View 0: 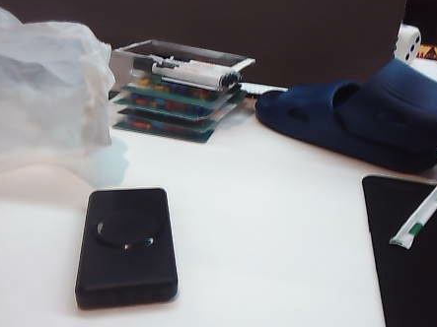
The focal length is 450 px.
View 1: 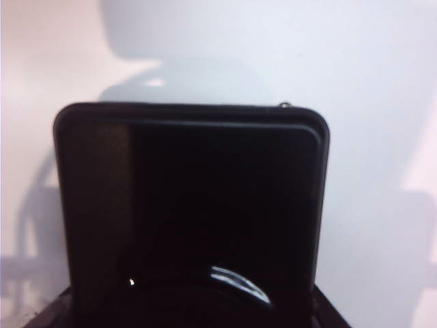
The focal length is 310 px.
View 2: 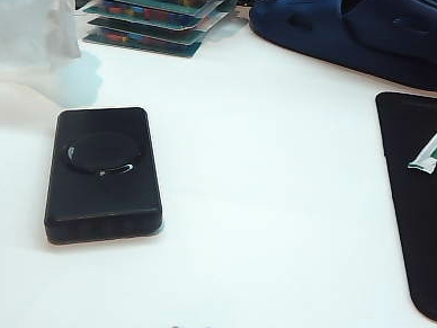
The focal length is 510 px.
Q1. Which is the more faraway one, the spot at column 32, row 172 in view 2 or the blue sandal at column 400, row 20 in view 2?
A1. blue sandal at column 400, row 20 in view 2

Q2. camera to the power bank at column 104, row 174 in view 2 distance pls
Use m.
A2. 0.346

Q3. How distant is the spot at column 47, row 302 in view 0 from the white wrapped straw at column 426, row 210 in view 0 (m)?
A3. 0.357

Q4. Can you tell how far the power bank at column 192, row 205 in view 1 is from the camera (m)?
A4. 0.077

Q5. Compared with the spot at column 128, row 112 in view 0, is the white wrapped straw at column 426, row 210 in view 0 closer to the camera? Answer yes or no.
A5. yes

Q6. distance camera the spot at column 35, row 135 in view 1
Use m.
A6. 0.102

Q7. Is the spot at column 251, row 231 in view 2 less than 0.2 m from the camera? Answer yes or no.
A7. no

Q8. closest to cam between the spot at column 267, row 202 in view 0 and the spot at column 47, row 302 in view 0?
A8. spot at column 47, row 302 in view 0

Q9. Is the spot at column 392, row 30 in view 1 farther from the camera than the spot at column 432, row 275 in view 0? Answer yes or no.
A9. no

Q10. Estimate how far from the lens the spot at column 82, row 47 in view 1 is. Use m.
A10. 0.094

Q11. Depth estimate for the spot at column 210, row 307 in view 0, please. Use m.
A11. 0.324

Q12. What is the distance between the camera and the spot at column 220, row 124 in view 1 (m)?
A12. 0.074

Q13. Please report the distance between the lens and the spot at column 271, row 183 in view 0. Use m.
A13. 0.500

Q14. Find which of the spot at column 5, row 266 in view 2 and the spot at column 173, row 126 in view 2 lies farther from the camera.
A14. spot at column 173, row 126 in view 2

